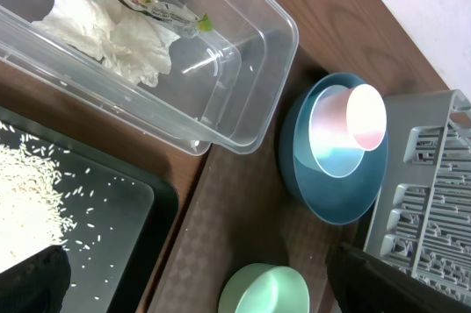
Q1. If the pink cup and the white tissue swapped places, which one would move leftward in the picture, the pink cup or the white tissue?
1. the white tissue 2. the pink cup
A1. 2

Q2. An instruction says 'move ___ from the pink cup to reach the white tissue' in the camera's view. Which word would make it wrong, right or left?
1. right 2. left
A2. 1

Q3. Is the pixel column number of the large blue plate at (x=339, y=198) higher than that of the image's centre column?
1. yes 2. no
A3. 1

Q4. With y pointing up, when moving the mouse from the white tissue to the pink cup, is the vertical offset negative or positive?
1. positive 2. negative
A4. 2

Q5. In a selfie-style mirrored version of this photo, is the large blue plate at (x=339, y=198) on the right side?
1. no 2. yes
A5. 1

